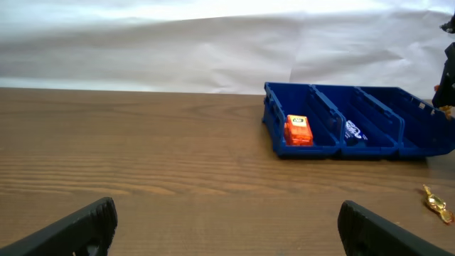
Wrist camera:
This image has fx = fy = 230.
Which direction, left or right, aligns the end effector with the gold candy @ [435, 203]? Right.
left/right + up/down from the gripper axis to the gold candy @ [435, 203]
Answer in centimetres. Right 28.2 cm, down 15.8 cm.
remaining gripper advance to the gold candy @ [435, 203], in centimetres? Approx. 18.3 cm.
